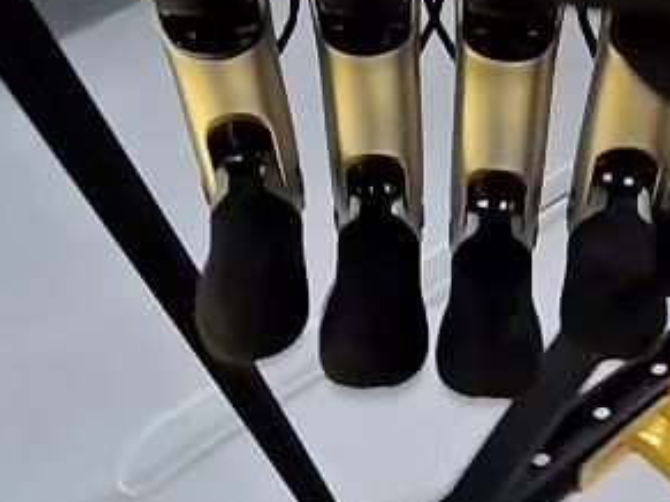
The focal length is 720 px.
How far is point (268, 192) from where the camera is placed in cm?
12.1

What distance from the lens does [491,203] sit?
0.12m

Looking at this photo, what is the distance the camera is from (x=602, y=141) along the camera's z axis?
11.5 cm

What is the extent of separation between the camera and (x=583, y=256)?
11.5cm

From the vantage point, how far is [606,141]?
0.11m

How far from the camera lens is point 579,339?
0.11 metres

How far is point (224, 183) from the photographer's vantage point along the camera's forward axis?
0.12m

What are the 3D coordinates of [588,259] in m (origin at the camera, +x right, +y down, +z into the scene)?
(0.041, 0.001, 0.114)

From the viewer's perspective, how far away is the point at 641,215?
0.371 feet

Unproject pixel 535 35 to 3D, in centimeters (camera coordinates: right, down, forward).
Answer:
(2.8, -2.9, 10.4)

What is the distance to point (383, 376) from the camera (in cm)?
11.0

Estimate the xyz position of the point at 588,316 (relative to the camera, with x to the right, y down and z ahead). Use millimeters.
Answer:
(41, 10, 112)
